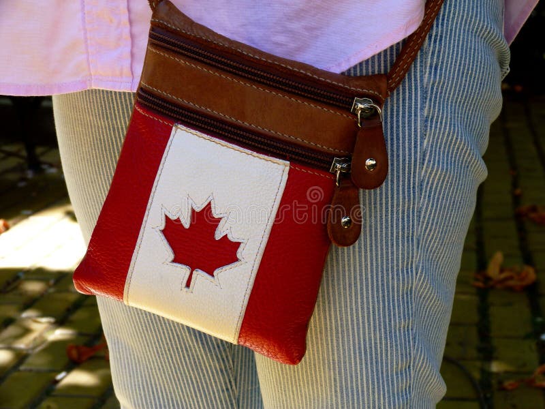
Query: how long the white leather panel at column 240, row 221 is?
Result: 141 millimetres
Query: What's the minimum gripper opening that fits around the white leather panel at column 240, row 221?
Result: 93 millimetres
